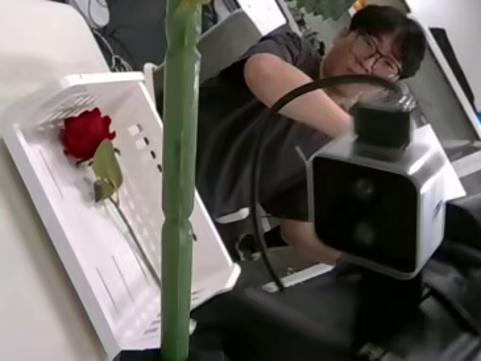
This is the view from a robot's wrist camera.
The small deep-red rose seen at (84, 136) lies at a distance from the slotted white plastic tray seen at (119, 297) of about 225 mm.
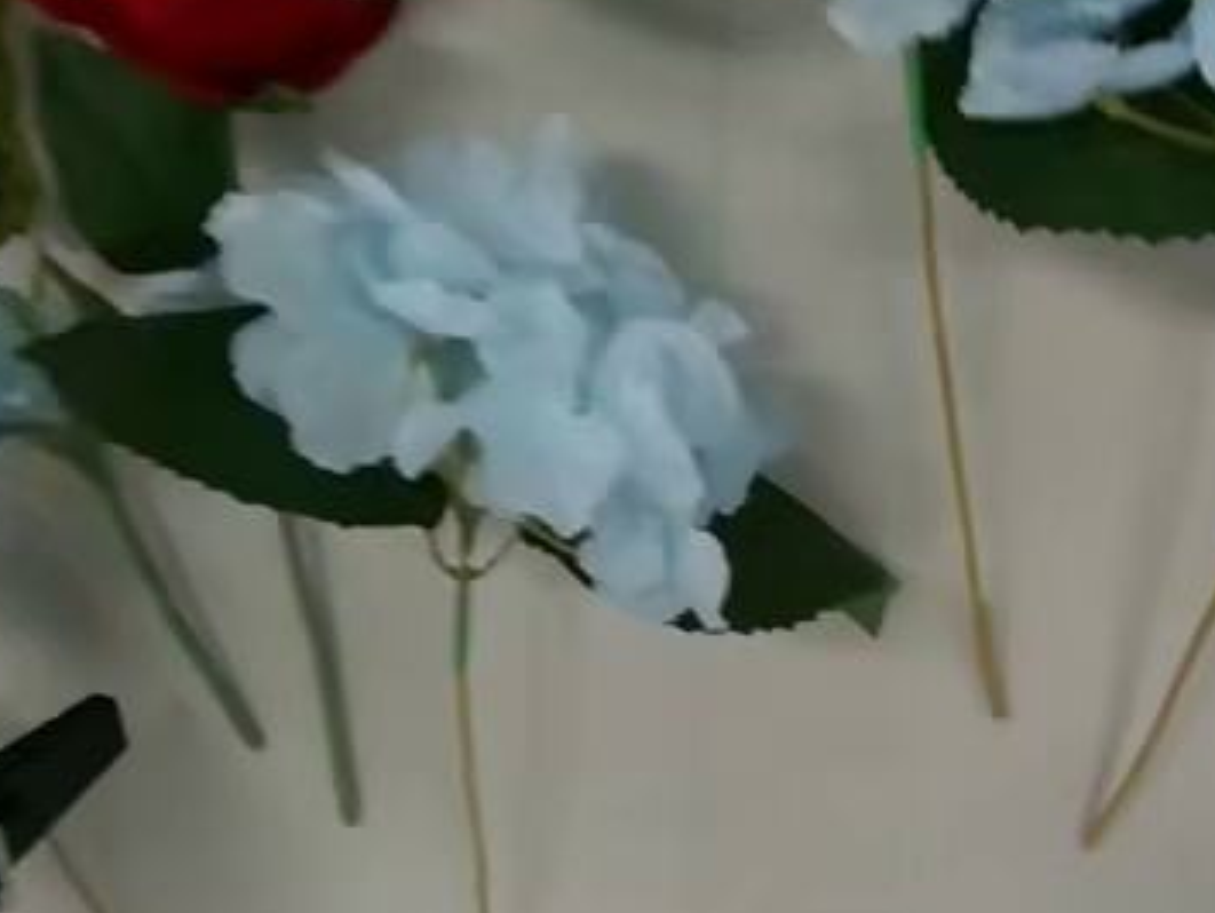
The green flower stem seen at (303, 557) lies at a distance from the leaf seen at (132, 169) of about 155 mm.
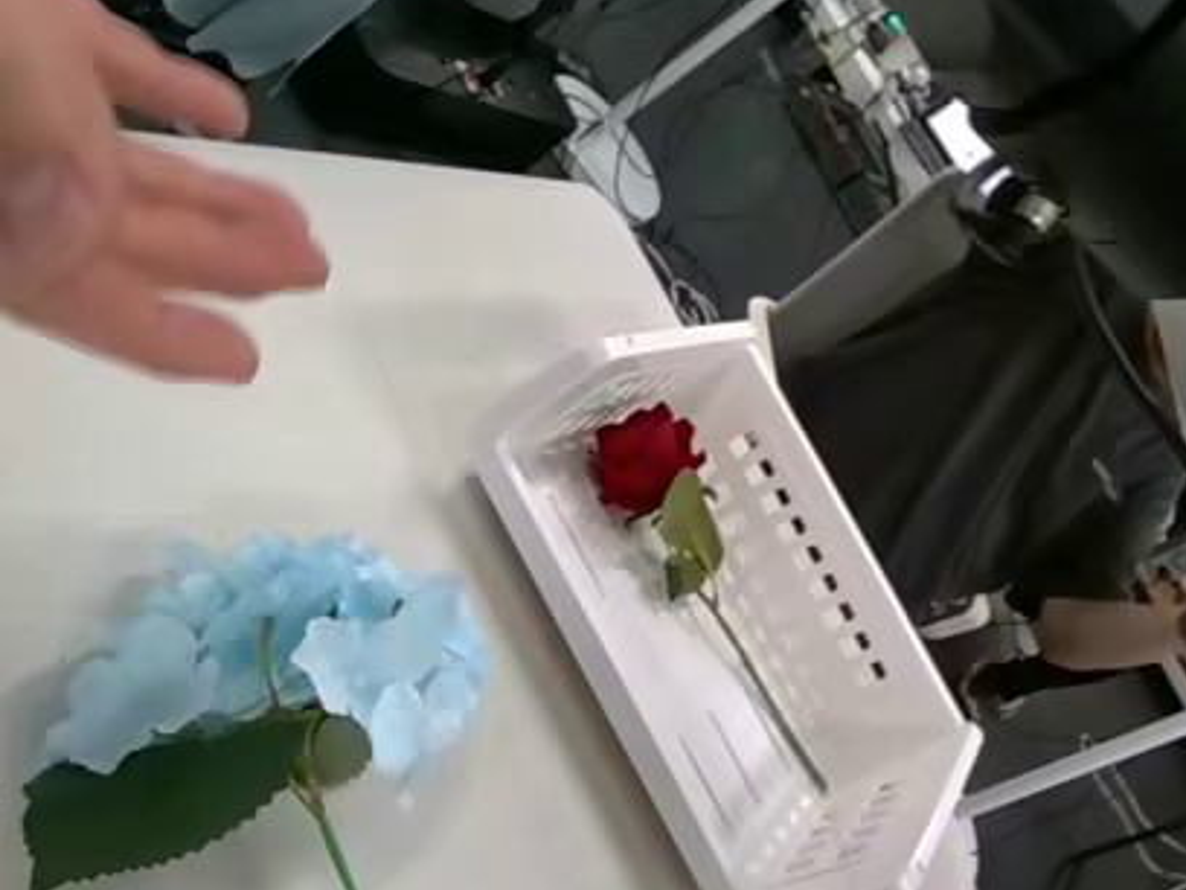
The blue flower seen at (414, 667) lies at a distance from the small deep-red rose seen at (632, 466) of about 335 mm.
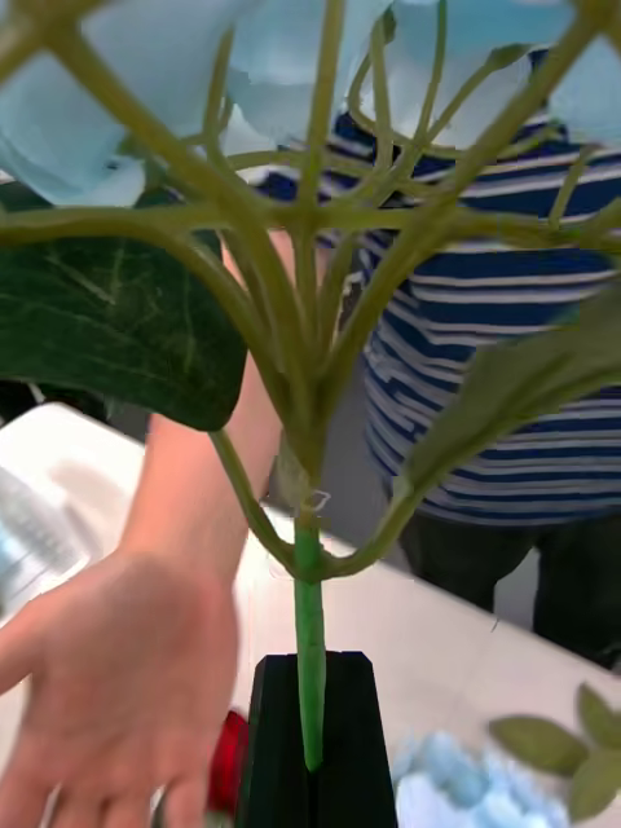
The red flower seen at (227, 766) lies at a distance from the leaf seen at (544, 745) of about 262 mm.
